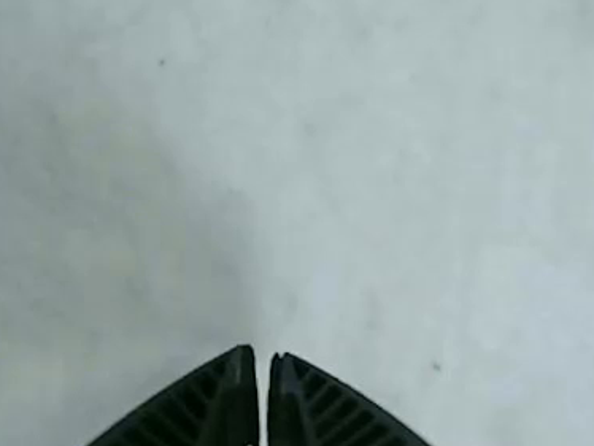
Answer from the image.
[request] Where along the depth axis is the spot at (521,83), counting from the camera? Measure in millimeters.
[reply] 130 mm
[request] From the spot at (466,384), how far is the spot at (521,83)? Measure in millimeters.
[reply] 58 mm
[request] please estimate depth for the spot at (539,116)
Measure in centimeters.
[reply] 13 cm
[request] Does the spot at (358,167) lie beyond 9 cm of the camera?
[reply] yep
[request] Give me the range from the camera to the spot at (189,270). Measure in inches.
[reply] 5 in
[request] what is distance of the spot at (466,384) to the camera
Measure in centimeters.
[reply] 14 cm
